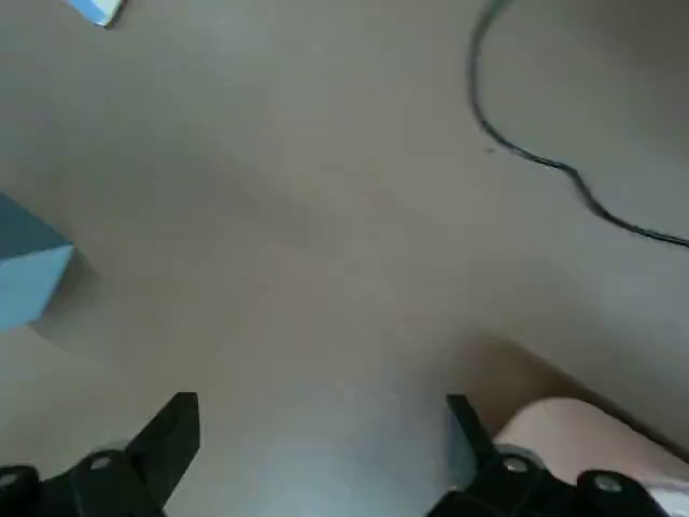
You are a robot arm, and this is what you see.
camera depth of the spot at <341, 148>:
331mm
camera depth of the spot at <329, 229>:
346mm
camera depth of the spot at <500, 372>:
351mm
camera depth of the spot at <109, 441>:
425mm
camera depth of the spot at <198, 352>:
388mm
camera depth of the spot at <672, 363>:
330mm
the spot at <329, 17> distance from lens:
312mm
